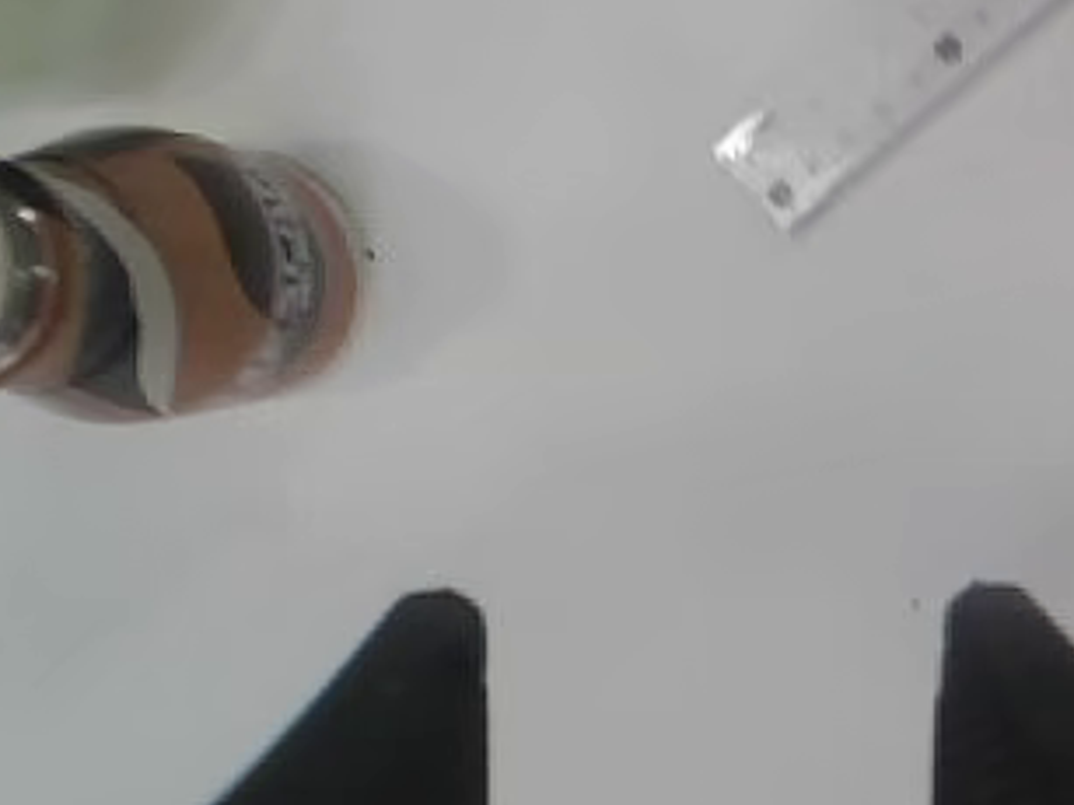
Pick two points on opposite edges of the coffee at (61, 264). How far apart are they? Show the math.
True size ~ 4.5 cm
Edge pixels: (61, 141), (61, 407)
Size in pixels = 407 - 141 = 266 px
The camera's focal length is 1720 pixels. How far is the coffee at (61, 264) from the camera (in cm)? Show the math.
Depth = focal length * true size / size in pixels = 1720 * 4.5 / 266 = 29.1 cm
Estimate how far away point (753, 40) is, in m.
0.393
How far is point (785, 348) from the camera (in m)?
0.391
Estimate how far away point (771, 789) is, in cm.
39.0
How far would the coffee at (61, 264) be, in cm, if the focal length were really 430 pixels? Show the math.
Depth = focal length * true size / size in pixels = 430 * 4.5 / 266 = 7.3 cm
